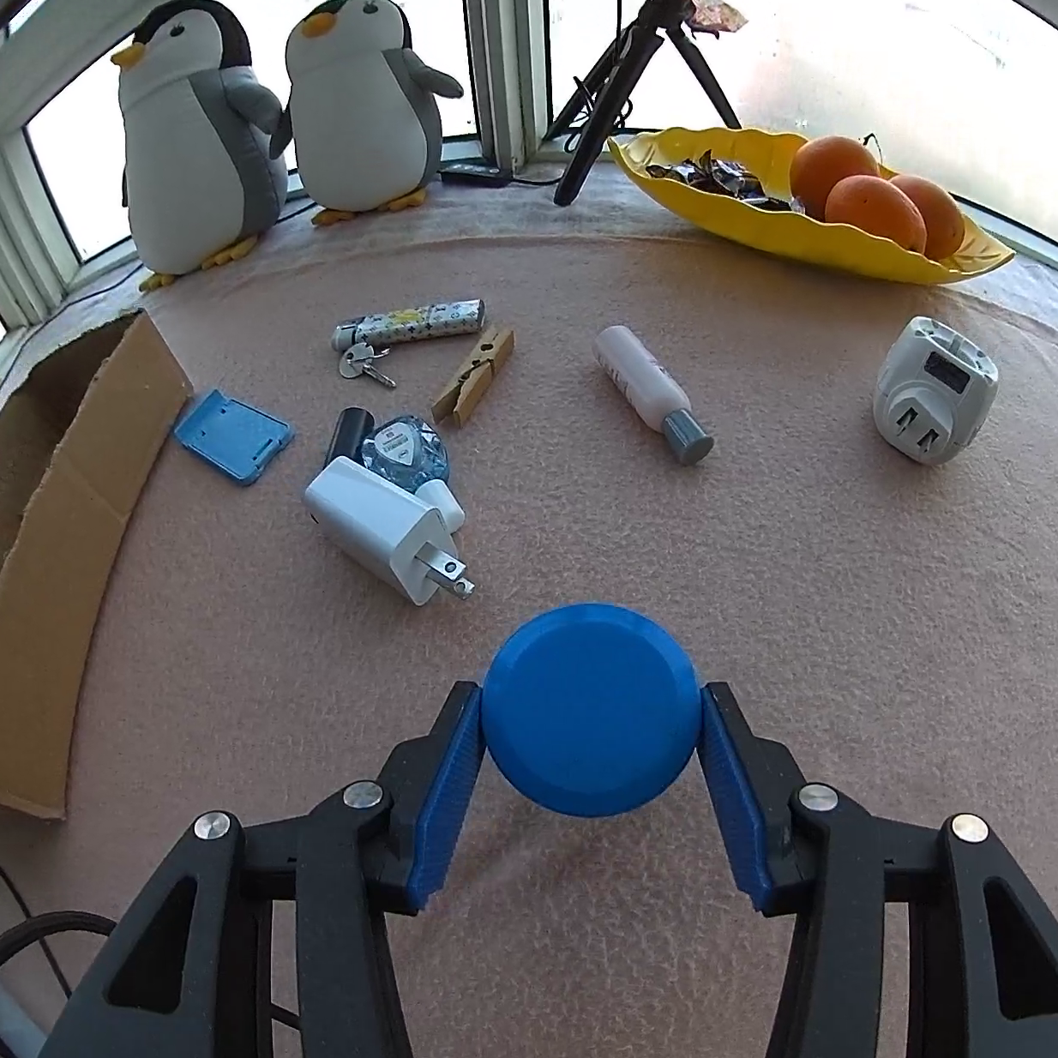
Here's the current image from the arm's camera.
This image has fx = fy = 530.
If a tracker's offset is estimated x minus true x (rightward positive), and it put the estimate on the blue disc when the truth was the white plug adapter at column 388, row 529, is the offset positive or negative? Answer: positive
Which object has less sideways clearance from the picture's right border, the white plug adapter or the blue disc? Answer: the blue disc
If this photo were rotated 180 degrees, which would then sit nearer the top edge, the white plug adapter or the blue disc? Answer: the blue disc
